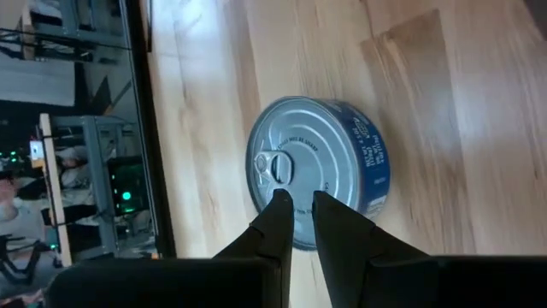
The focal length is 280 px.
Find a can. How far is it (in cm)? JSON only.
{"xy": [316, 146], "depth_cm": 13.5}
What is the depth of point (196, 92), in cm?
28.8
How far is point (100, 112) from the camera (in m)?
2.65
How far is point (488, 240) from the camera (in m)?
0.11
